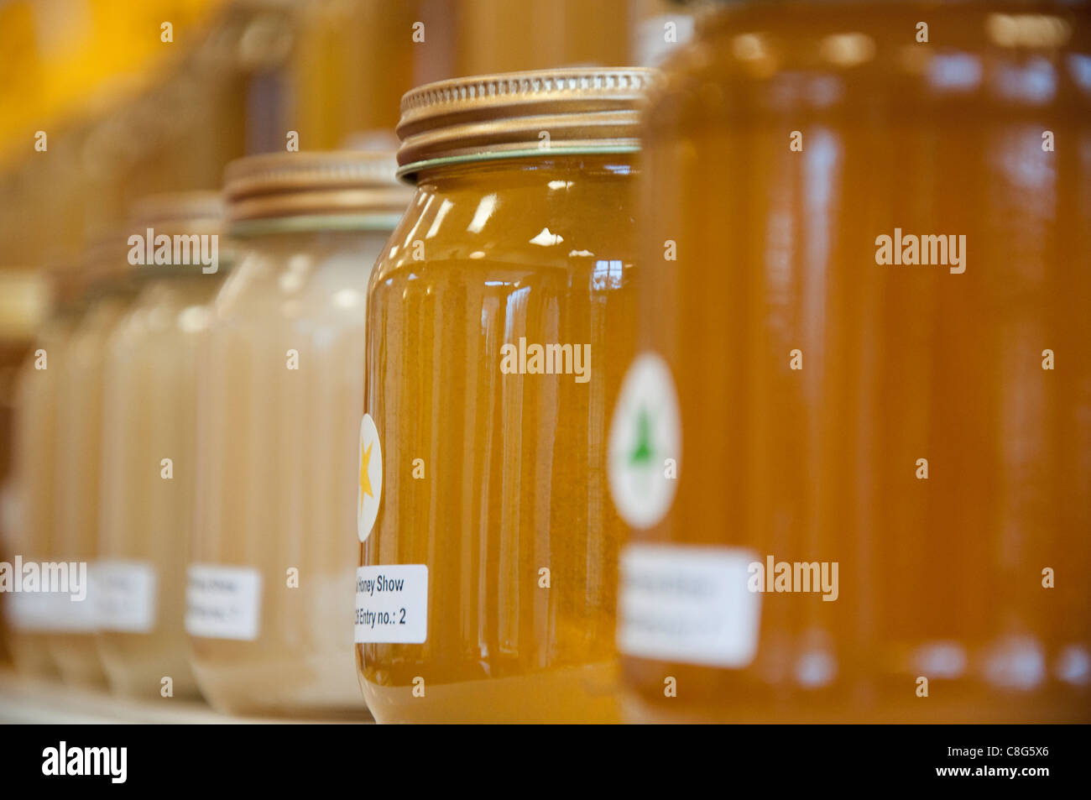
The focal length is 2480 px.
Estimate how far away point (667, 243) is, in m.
0.358
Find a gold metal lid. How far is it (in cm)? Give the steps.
Location: (522, 115)
Opposite edges: (397, 130), (642, 101)
Apparent span = sqrt((642 - 397)^2 + (130 - 101)^2) = 247 px
Physical span ≈ 4.4 cm
Distance = focal length * physical span / apparent span = 2480 * 4.4 / 247 = 44.2 cm
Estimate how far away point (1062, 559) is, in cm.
34.3
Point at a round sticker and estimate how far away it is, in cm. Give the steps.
Location: (646, 442)
Opposite edges: (639, 527), (650, 352)
Apparent span = sqrt((650 - 639)^2 + (527 - 352)^2) = 175 px
Physical span ≈ 2.5 cm
Distance = focal length * physical span / apparent span = 2480 * 2.5 / 175 = 35.4 cm
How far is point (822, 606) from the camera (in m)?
0.340
